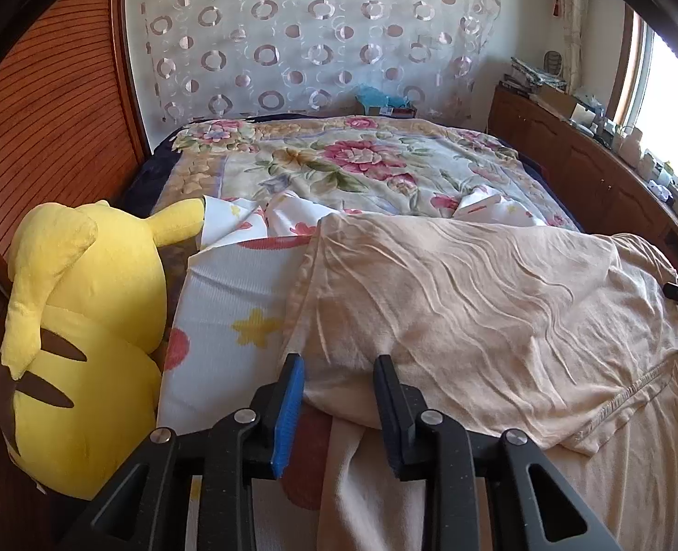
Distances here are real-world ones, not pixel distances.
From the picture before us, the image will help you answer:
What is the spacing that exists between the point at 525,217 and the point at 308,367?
0.593 m

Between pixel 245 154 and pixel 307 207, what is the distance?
1.570 feet

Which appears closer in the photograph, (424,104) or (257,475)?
(257,475)

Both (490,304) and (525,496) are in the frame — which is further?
(490,304)

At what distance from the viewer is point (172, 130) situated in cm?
146.0

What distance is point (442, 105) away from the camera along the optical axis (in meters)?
1.589

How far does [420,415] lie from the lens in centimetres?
7.3

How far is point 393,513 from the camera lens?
81mm

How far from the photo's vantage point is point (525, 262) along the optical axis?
0.557ft

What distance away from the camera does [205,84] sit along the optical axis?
1.300m

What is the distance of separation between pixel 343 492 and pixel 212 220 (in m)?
0.417

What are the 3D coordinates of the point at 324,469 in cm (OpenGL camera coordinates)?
(-0.6, -7.9, -9.7)

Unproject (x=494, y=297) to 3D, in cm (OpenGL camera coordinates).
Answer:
(9.0, -1.1, -14.7)

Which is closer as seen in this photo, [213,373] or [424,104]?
[213,373]

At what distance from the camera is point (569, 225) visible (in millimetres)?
711

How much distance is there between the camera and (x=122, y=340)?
258 millimetres

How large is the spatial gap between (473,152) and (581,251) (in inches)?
36.84

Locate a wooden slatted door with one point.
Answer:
[55, 122]
